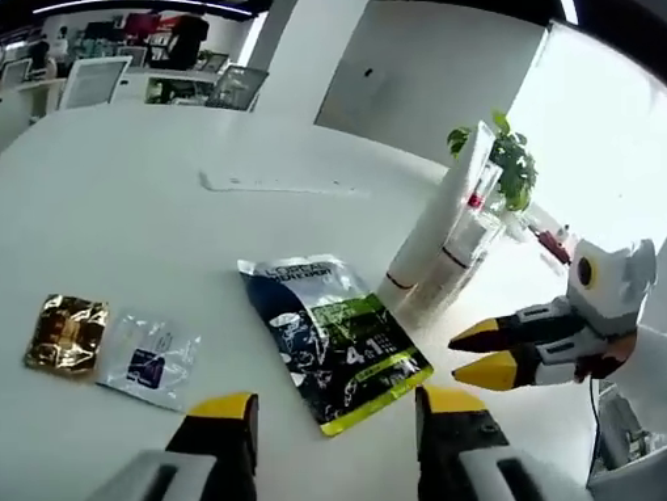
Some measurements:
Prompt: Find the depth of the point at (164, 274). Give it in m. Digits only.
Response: 0.195

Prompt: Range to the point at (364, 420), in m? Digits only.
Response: 0.159

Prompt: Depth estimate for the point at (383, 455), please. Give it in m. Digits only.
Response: 0.140

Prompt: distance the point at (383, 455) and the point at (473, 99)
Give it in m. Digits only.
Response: 2.813

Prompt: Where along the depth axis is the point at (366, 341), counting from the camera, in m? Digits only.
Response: 0.214

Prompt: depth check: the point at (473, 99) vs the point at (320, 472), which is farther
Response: point at (473, 99)

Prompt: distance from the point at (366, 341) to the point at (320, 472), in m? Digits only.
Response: 0.113

